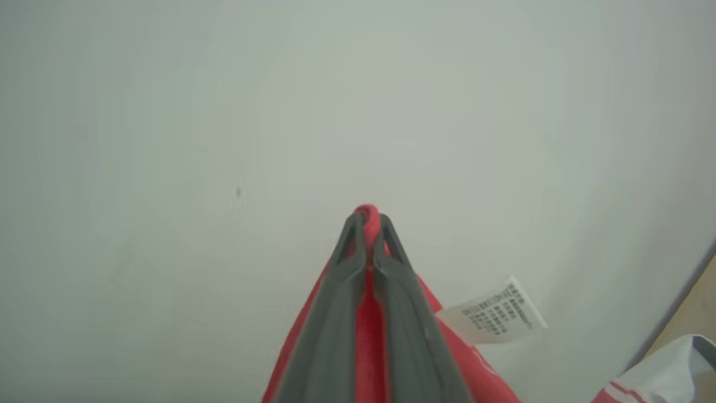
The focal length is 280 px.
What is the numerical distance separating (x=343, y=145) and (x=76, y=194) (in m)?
0.289

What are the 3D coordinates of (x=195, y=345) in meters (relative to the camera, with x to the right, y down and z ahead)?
(-0.217, 0.193, 0.355)

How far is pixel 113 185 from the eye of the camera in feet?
0.913

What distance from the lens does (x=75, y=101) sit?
0.820ft

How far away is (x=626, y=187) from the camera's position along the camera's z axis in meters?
0.578

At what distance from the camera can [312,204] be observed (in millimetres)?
367

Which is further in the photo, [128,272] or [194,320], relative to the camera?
[194,320]

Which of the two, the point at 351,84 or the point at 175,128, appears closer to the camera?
the point at 175,128

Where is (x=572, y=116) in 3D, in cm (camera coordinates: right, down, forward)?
(39.0, -15.4, 50.0)

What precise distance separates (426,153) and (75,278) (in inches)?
18.58

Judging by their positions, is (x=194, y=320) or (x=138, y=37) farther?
(x=194, y=320)

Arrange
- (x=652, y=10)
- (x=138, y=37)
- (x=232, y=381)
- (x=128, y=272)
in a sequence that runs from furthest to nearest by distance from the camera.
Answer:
(x=652, y=10) → (x=232, y=381) → (x=128, y=272) → (x=138, y=37)

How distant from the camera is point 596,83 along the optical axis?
1.614ft

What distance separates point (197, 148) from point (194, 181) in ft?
0.120

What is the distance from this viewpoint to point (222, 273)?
1.131 feet

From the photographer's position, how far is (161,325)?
332 millimetres

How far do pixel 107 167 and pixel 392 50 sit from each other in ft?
1.131

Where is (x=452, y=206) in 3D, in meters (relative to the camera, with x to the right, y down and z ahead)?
(0.172, 0.009, 0.508)

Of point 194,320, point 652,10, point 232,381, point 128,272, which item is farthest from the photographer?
point 652,10

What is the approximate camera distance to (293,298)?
0.393 m

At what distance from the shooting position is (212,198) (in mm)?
318

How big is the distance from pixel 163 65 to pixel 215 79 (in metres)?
0.047

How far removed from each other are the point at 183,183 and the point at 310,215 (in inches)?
5.88
